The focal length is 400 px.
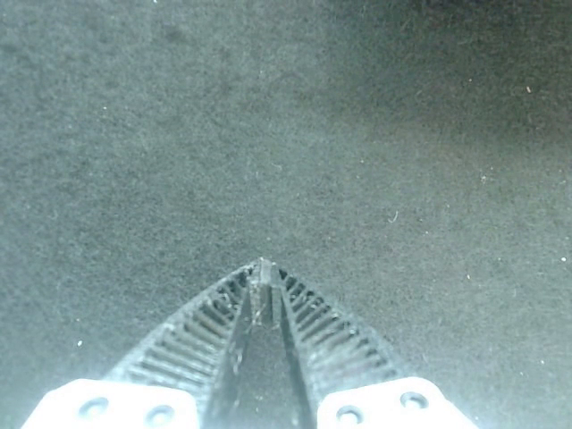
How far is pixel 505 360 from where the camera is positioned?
0.559 ft

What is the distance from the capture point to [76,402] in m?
0.074

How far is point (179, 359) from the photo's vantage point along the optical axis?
0.296ft

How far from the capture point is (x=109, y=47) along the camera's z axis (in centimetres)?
16.9

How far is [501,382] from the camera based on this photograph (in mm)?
169

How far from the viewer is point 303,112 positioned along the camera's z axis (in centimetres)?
17.7

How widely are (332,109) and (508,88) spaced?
3.17 inches

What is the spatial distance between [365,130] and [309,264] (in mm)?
63

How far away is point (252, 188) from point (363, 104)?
0.203ft

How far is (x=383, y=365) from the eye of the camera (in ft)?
0.294

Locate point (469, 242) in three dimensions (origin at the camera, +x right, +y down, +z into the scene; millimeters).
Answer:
(76, 12, 176)

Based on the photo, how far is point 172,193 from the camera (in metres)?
0.169

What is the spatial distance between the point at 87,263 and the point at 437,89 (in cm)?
16.6

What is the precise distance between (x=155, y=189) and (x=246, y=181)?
3.8cm

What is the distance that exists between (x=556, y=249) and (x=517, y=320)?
3.6 cm

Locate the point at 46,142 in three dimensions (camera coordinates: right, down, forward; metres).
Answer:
(-0.100, -0.029, 0.163)

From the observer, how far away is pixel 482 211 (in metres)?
0.177

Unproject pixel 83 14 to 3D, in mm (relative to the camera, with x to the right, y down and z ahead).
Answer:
(-87, -83, 168)
